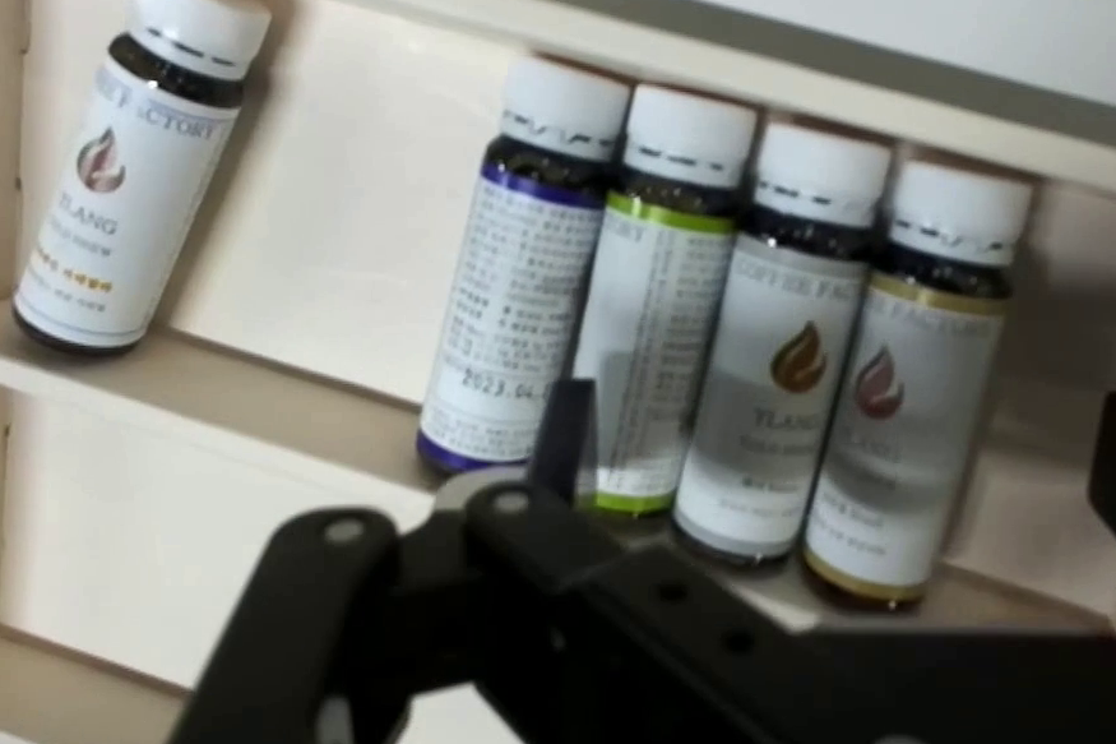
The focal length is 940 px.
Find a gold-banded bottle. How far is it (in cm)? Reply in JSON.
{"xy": [912, 411], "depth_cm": 16.6}
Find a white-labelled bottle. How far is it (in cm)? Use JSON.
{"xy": [777, 387], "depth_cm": 16.8}
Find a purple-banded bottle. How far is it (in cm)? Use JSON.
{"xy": [518, 285], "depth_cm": 17.0}
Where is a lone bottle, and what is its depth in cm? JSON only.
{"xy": [129, 169], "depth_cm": 17.9}
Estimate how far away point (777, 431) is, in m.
0.170
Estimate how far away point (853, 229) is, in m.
0.163
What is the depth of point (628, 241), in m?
0.167
